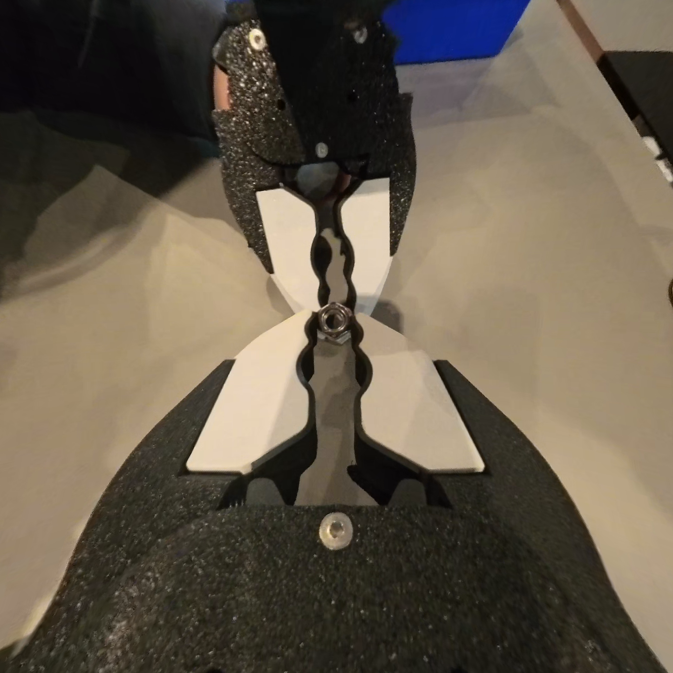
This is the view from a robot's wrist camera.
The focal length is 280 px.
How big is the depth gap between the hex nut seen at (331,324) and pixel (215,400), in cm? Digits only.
6.2
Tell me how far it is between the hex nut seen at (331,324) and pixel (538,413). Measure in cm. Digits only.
15.6
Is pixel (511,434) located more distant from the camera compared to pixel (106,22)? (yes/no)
No.
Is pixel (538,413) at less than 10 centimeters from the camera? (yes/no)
No.
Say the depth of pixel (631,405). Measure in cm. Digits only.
19.5
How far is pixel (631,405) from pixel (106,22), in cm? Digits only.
40.1
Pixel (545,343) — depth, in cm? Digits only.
20.5
